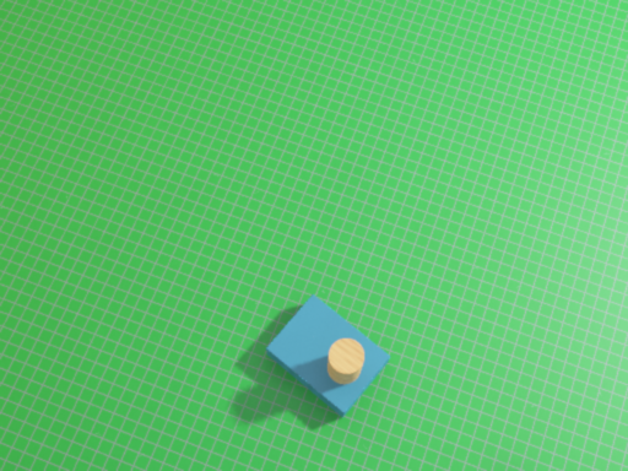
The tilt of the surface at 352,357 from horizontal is 0 degrees.
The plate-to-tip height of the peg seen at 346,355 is 5 cm.
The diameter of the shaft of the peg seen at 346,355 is 3 cm.
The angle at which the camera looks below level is 70 degrees.
